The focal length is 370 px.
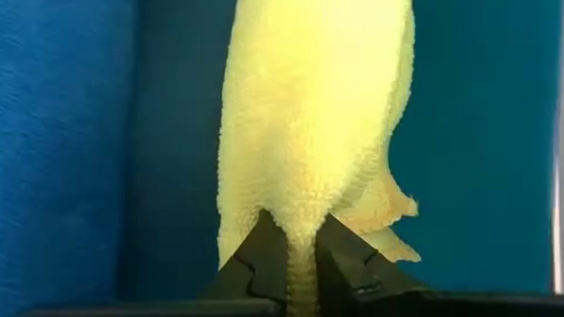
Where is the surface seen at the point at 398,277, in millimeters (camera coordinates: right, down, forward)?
(21, 21, 67)

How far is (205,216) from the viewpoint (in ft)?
0.413

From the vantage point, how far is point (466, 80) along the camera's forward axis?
0.148 m

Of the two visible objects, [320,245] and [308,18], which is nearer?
[320,245]

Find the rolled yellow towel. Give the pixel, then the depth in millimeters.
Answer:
(317,102), 104 millimeters

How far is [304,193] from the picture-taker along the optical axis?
0.306 ft

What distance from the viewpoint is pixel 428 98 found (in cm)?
14.7

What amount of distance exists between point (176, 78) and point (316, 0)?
0.179ft

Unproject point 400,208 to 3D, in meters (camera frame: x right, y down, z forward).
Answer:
(0.043, 0.018, 0.140)

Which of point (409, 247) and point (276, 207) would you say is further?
point (409, 247)

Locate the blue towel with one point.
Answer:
[24, 124]

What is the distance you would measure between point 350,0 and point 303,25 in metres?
0.016

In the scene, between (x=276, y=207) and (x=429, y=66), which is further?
(x=429, y=66)

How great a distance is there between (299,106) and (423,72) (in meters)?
0.070

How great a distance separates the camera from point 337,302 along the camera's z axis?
0.243 ft

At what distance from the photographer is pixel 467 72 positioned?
148 mm

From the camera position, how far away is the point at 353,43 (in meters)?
0.110

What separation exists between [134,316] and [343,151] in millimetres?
77

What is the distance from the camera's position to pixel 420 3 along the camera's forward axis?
0.151 meters
